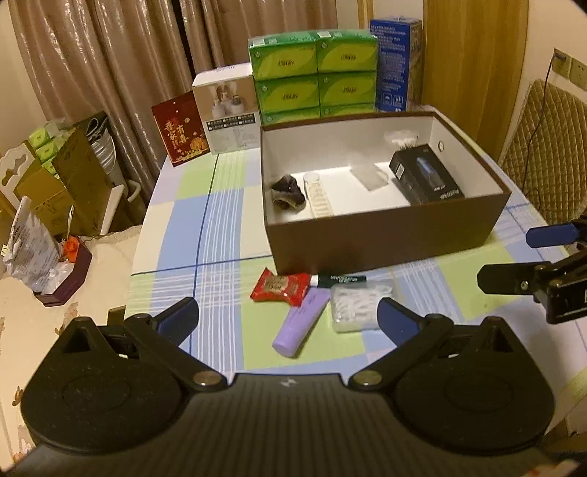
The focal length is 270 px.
Q: The purple tube at (300, 323) nearer to the lens than the dark tube at (339, 279)? (yes/no)
A: Yes
Q: Depth reading at the brown box at (385, 241)?
A: About 33 cm
Q: What's the front-to-back distance from the red snack packet at (280, 288) to the counter at (220, 205), relative to the camera?
A: About 16 cm
Q: Pixel (88, 327) and pixel (392, 246): which is further from the camera?
A: Pixel (392, 246)
Q: Tell me if pixel (456, 252) is beyond 20 cm from the camera. (yes/no)
A: Yes
Q: Distance of pixel (235, 360) from camera < 20 cm? (yes/no)
A: No
